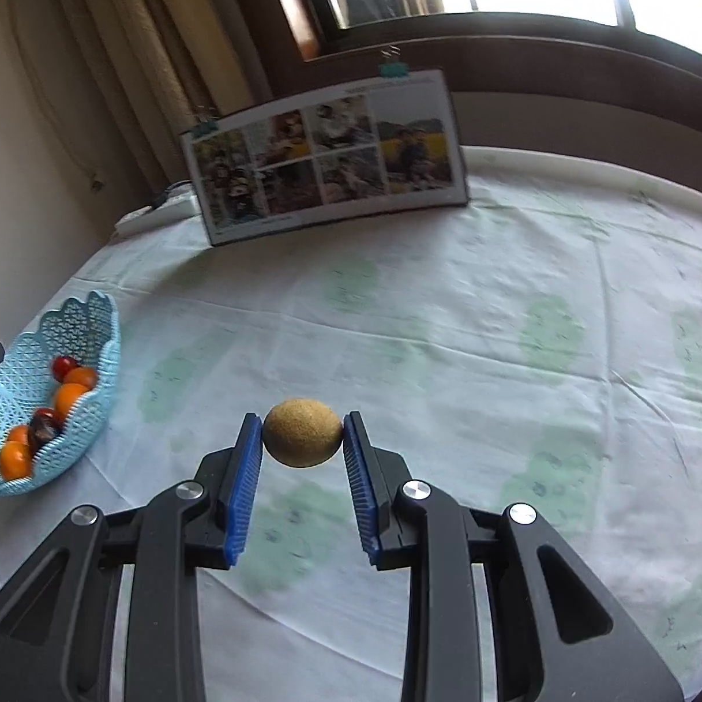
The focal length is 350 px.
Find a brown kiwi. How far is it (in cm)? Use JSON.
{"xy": [302, 433], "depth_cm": 11.3}
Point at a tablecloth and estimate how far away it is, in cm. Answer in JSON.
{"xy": [507, 320], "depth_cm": 20.1}
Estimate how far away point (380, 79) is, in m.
0.271
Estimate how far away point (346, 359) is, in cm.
22.2
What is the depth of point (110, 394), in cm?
22.4
